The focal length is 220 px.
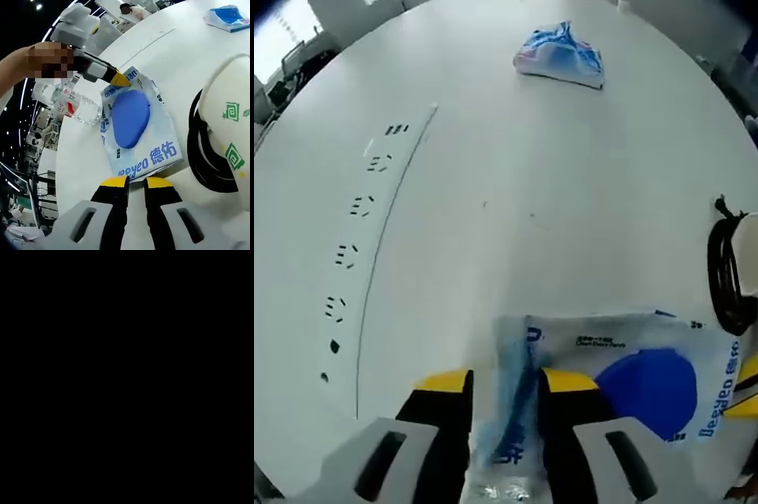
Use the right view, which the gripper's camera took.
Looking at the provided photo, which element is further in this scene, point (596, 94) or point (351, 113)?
point (351, 113)

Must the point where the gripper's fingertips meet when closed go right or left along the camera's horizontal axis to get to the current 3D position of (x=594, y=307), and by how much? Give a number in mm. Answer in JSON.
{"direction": "right", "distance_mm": 56}

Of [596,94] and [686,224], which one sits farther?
[596,94]

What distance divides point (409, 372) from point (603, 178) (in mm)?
207

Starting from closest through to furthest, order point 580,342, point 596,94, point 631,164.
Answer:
1. point 580,342
2. point 631,164
3. point 596,94

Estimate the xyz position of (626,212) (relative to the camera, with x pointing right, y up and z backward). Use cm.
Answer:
(9.0, 3.1, -15.0)

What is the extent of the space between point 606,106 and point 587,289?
19.0cm

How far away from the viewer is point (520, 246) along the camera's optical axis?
15.0 centimetres

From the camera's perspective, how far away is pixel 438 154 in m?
0.177

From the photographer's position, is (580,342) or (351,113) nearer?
(580,342)

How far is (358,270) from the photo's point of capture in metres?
0.157

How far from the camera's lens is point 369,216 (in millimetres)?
168

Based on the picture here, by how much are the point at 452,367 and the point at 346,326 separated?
10.0 centimetres

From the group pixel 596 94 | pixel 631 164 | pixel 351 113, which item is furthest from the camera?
pixel 351 113

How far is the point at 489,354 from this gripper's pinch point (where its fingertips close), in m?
0.021

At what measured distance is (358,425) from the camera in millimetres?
122

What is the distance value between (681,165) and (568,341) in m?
0.199

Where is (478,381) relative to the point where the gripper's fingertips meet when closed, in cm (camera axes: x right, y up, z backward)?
(-2.2, -2.7, -0.9)

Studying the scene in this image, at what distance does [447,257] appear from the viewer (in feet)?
0.500

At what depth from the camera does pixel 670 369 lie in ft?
0.349

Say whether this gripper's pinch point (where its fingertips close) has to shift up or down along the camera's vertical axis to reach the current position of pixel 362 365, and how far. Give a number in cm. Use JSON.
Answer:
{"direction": "down", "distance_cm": 3.1}

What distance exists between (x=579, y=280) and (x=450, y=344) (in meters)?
0.096

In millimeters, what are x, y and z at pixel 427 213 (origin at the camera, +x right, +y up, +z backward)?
(-60, 30, -163)

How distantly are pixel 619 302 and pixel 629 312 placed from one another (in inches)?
0.44

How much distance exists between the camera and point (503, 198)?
0.525 feet

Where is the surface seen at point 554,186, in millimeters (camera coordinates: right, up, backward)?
(35, 49, -159)

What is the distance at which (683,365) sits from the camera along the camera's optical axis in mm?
106
